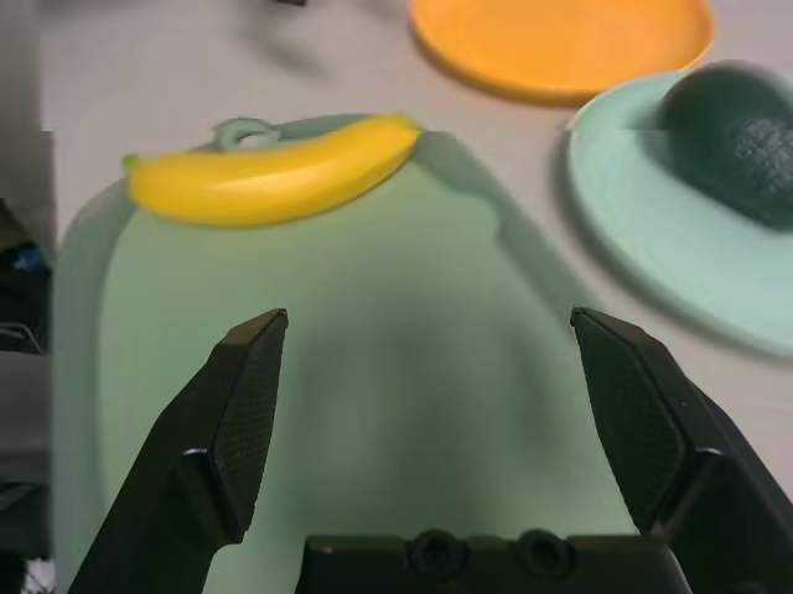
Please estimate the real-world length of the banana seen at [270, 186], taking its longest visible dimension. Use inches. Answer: 5 in.
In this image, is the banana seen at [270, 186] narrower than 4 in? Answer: yep
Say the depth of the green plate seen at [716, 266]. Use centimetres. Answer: I'd say 21 cm.
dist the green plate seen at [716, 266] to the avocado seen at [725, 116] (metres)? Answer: approx 0.07 m
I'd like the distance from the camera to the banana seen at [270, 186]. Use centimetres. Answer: That's 23 cm.
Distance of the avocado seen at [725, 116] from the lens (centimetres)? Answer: Its depth is about 21 cm.
